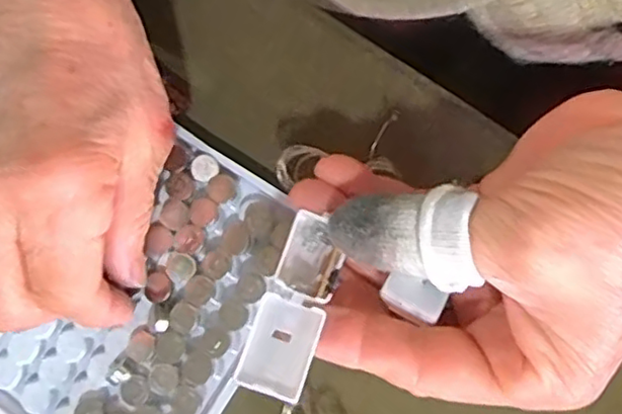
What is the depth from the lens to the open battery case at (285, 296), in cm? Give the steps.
Opposite edges: (325, 216), (264, 395)
True size parallel to the image plane ≈ 5.7 cm
Size in pixels = √((325 - 264)² + (395 - 216)²) = 189 px
Focal length ≈ 660 px
Depth = focal length · true size / size in pixels = 660 · 5.7 / 189 = 19.9 cm
